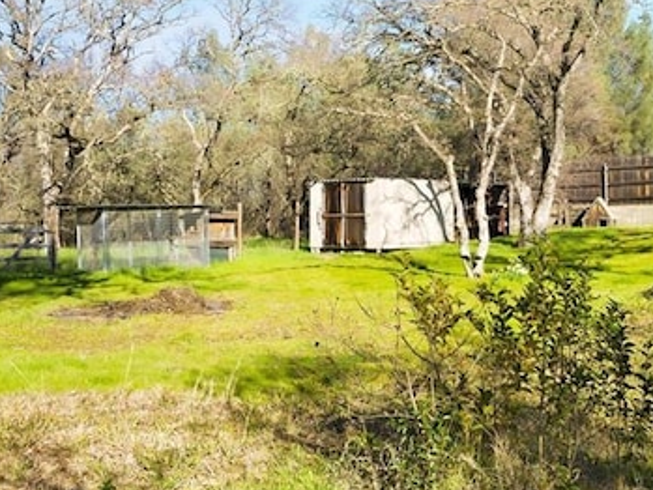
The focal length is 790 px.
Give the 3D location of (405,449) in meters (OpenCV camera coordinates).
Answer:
(0.43, 1.12, 4.36)

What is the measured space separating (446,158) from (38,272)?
31.2ft

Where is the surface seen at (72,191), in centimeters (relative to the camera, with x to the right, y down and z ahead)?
(-989, -211, 3182)

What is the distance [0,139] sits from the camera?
93.4 feet

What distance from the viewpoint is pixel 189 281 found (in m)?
16.4

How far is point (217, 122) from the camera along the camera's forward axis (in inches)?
1312

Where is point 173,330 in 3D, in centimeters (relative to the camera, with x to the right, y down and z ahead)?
(-188, 105, 1004)

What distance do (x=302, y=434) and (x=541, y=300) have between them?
77.4 inches

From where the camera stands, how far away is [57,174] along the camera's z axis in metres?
31.7

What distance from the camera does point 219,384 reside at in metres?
6.81

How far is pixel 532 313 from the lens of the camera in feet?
13.4

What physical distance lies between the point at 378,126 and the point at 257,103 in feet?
25.8

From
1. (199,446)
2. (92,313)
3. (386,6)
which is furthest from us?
(386,6)

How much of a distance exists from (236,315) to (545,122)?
12.5m

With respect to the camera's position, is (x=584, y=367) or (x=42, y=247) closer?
(x=584, y=367)

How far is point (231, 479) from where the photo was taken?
14.6ft

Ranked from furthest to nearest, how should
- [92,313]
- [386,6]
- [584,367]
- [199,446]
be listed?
1. [386,6]
2. [92,313]
3. [199,446]
4. [584,367]

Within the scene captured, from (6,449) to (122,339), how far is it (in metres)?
4.42

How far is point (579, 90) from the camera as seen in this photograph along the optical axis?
29.7 m

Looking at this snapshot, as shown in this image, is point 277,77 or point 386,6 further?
point 277,77

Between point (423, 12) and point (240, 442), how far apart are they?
14.4m

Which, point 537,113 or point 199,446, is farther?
point 537,113

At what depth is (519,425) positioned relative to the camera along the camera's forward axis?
14.8 ft
